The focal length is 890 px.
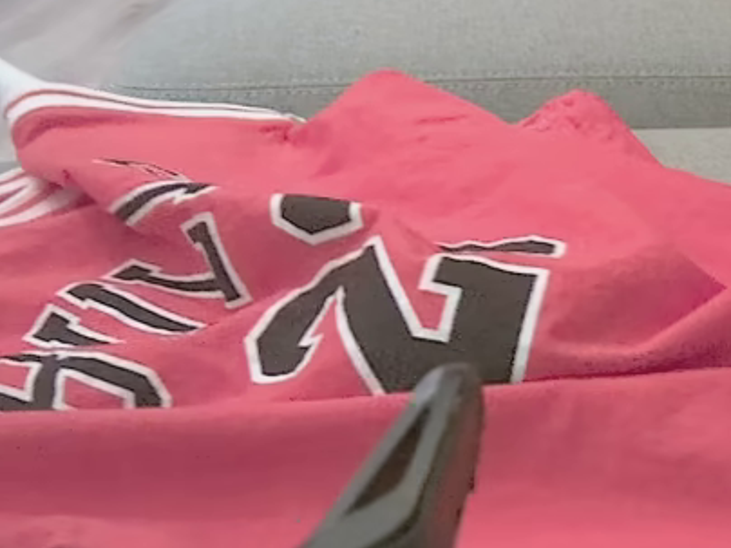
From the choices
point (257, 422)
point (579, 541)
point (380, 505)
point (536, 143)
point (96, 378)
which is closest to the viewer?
point (380, 505)

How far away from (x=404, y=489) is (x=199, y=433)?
0.404ft

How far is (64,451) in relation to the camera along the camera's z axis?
0.702 feet

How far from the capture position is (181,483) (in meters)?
0.205

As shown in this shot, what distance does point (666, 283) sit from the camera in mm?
216

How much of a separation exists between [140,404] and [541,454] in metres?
0.098

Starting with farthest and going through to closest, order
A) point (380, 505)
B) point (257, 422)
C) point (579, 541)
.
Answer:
point (257, 422) → point (579, 541) → point (380, 505)

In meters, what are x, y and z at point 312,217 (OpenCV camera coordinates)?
(-0.013, -0.015, 0.251)

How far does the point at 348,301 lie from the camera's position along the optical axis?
0.746 ft

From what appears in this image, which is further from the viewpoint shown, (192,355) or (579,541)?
(192,355)

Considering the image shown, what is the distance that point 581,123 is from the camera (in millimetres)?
369

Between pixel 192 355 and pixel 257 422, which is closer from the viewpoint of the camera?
pixel 257 422

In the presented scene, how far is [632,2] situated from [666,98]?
9.2 cm

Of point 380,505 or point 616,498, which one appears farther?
point 616,498

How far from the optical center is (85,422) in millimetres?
215

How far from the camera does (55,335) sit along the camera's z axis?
0.921 ft

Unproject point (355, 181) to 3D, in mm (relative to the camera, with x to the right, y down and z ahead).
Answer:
(-2, -32, 330)

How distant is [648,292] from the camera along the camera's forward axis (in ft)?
0.702

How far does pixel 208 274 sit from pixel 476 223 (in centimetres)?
8.0

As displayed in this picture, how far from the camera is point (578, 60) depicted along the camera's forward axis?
0.575 metres

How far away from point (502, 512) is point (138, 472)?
0.250 feet

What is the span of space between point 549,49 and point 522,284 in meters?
0.408

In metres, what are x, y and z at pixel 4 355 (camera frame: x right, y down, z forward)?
(-0.089, 0.022, 0.267)
